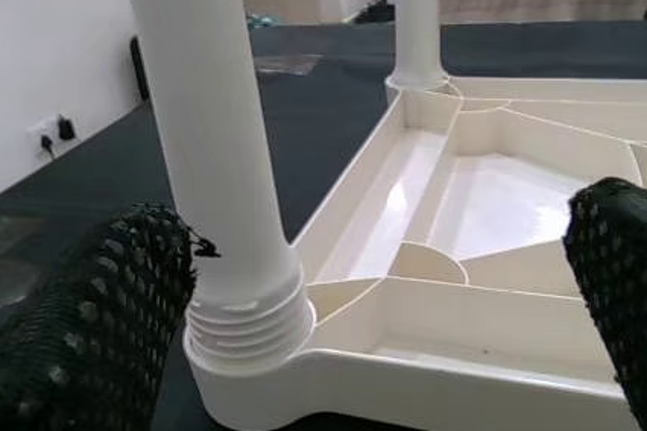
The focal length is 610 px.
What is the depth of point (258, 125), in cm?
20.0
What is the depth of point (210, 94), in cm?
18.2
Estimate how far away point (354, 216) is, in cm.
34.6
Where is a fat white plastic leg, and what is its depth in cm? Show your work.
Position in the image: (251, 313)
Endpoints: (159, 130), (260, 112)
Size in the image = √((260 − 159)² + (130 − 112)²) = 103 px
Actual size ≈ 3.2 cm
Depth = focal length × actual size / size in the image = 610 × 3.2 / 103 = 19.0 cm
